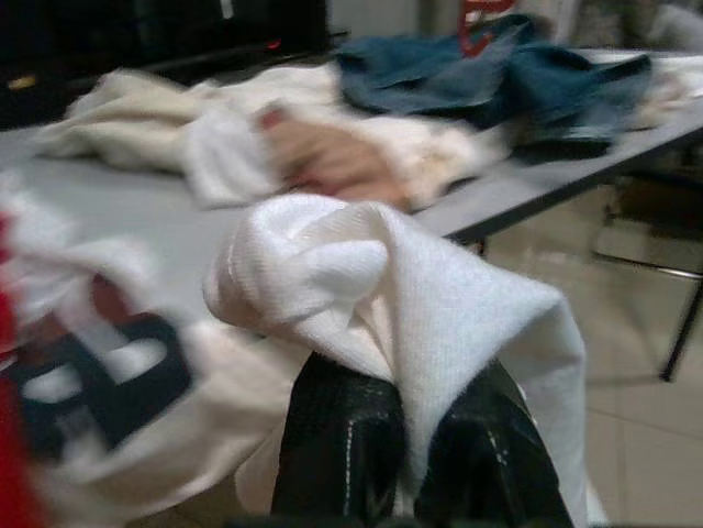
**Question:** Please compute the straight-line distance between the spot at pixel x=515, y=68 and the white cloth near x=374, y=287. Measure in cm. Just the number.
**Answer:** 38.7

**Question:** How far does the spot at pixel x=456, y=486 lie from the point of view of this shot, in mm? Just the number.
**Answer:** 60

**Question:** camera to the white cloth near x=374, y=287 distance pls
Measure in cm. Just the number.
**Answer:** 6.8

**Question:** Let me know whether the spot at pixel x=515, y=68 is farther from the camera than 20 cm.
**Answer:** yes

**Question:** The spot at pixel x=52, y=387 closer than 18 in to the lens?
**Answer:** yes

